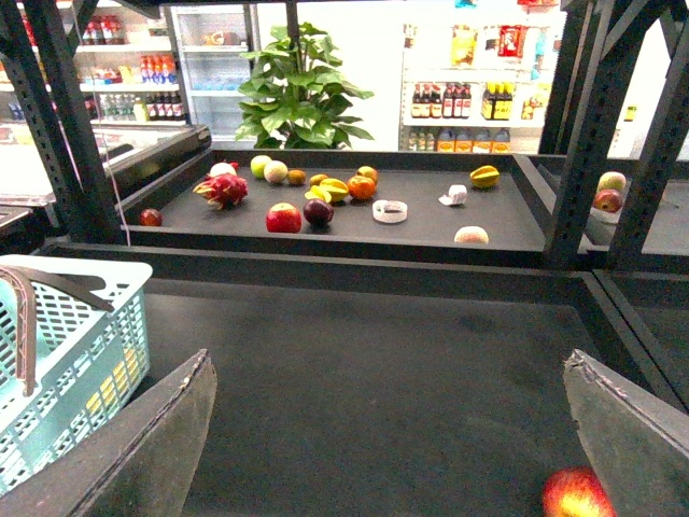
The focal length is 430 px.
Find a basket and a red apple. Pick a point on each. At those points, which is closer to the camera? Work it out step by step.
Basket: at (92, 349), depth ≈ 53.9 cm
Red apple: at (283, 218), depth ≈ 109.9 cm
Compare the depths: 53.9 < 109.9
Answer: basket
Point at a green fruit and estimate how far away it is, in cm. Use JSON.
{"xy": [262, 161], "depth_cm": 150.5}
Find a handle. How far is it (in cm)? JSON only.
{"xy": [25, 363], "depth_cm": 41.5}
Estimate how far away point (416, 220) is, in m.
1.188
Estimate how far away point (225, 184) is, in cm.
126.8
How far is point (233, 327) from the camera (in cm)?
79.4
